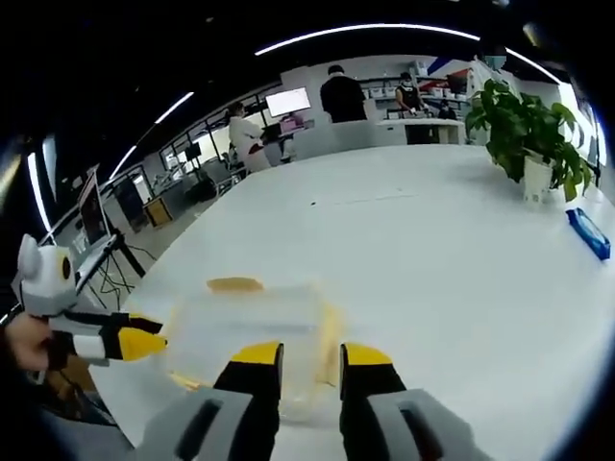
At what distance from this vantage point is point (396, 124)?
2.03 m

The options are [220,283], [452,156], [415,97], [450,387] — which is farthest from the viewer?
[415,97]

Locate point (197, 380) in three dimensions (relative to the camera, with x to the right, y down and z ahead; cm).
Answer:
(-13.5, 16.5, 17.7)

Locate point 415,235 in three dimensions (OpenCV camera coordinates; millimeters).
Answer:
(171, -15, 293)

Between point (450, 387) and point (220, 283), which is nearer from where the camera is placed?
point (450, 387)

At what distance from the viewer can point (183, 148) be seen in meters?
4.44

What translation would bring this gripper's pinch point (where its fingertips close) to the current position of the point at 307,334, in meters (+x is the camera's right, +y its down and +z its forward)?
(-0.013, 0.044, 0.081)

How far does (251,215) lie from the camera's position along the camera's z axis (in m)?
0.55

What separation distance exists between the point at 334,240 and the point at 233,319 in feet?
0.68

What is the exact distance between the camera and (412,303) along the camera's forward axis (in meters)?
0.20

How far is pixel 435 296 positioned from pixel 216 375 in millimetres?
271

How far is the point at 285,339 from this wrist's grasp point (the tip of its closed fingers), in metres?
0.10

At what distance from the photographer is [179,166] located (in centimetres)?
396.3

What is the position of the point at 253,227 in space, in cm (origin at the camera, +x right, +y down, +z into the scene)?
(-13.5, -4.4, 48.1)

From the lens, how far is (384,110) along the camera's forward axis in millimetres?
3267

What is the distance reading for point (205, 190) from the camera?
3869 mm

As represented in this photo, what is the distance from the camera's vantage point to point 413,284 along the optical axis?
0.22 meters

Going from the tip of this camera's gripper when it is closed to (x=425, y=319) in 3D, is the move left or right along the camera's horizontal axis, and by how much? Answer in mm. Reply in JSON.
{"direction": "right", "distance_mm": 112}

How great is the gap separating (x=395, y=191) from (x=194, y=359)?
511mm

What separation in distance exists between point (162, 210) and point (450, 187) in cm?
475.1

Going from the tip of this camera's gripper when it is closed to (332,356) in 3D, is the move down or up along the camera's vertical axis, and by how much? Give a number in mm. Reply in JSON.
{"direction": "down", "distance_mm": 53}

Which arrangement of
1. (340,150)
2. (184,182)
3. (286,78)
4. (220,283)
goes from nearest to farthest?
(220,283) < (340,150) < (286,78) < (184,182)

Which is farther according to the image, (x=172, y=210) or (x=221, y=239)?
(x=172, y=210)

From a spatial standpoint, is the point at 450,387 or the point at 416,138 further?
the point at 416,138

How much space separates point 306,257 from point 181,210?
456.4 centimetres

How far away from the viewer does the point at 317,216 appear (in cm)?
43.2

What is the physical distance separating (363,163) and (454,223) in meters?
0.50
